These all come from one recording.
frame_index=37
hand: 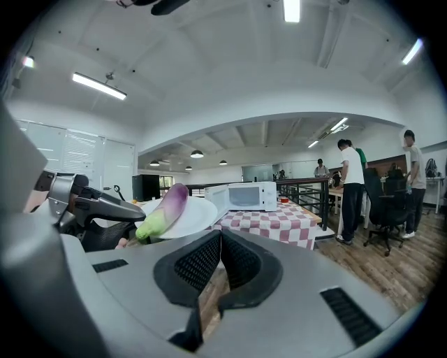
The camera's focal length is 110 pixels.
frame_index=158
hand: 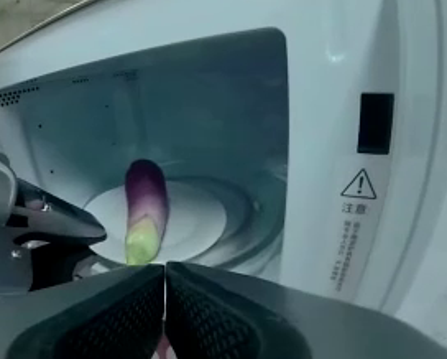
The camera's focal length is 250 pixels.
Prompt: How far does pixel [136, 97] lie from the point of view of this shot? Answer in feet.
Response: approx. 1.3 ft

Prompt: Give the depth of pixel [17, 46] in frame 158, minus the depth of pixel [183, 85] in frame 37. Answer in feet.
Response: -7.1 ft

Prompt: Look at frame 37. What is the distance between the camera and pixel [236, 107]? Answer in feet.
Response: approx. 5.9 ft

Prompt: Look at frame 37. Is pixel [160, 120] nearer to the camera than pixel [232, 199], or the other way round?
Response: pixel [232, 199]

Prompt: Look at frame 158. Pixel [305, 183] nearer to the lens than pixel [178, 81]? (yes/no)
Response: yes

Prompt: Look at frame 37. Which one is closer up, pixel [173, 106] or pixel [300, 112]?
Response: pixel [300, 112]

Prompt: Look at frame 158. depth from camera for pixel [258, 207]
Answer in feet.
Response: approx. 1.0 ft

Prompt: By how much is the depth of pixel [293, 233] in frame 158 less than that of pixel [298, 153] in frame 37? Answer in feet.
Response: 16.4 ft

